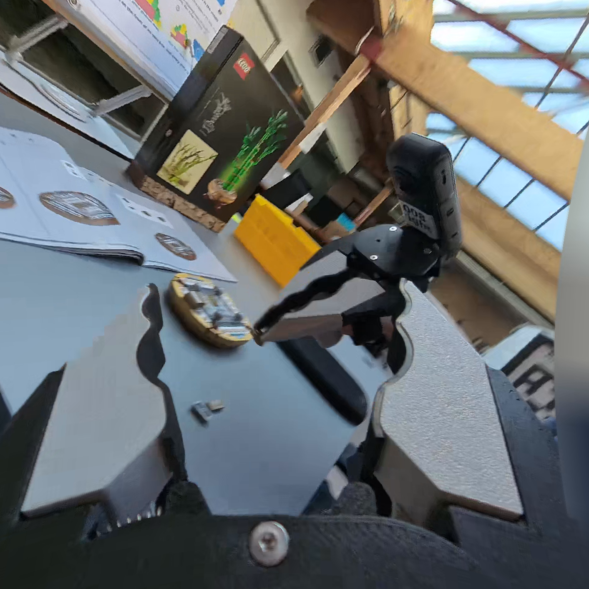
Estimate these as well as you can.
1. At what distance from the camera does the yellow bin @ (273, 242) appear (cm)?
About 74.2 cm.
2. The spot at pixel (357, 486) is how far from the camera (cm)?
About 6.0 cm.
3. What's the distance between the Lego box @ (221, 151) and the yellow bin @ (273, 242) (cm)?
About 22.9 cm.
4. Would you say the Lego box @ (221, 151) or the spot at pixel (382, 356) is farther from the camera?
The spot at pixel (382, 356).
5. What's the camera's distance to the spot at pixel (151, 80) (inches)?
About 21.0 in.
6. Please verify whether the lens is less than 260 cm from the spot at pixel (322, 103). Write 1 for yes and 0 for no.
0
